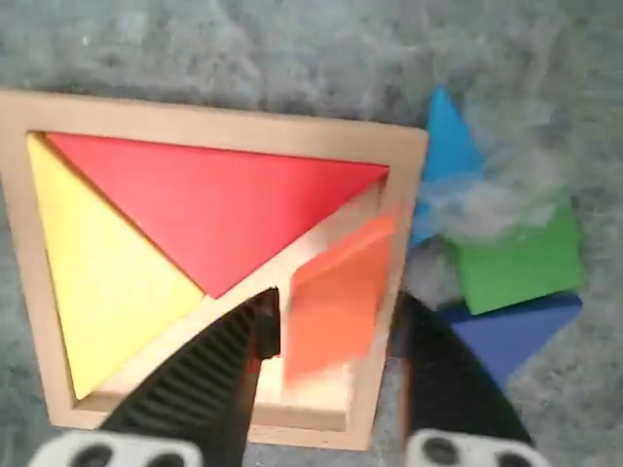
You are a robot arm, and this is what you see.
What distance separates the red triangle at pixel (215, 199) from pixel (238, 277)?
Answer:
2.6 centimetres
How far away from the viewer does pixel (527, 239) sit?
Answer:
13.6 centimetres
Distance of the red triangle at pixel (215, 199) from the lens?
Answer:
13.2 centimetres
